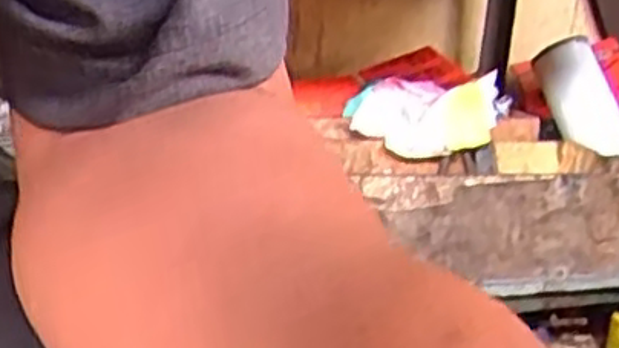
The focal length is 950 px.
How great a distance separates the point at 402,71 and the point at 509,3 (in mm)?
279

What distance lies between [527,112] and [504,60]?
0.121m

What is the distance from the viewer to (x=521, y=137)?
1.405m

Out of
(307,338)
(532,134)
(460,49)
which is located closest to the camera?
(307,338)

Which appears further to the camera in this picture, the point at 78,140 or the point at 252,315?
the point at 78,140

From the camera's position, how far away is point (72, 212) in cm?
23.1

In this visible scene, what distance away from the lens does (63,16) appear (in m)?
0.252

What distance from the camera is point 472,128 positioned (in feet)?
4.150

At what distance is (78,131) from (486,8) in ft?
4.465

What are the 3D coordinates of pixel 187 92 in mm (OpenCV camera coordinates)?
(-32, -22, 256)

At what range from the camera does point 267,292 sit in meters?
0.161

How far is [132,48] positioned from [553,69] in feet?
4.096

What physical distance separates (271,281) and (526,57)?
139.2 centimetres

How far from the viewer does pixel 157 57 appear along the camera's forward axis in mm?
247

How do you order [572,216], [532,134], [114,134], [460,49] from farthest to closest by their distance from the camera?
[460,49], [532,134], [572,216], [114,134]

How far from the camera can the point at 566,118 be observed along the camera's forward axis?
1370 mm

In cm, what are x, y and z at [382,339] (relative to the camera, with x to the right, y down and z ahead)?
(1.0, 2.3, 12.9)

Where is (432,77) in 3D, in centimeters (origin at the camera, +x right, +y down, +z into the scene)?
(17.4, -13.6, 134.2)

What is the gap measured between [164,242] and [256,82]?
86 millimetres

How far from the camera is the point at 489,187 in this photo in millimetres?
1124

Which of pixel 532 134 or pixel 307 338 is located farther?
pixel 532 134

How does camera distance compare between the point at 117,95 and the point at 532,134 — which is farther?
the point at 532,134

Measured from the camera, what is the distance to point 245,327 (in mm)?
159
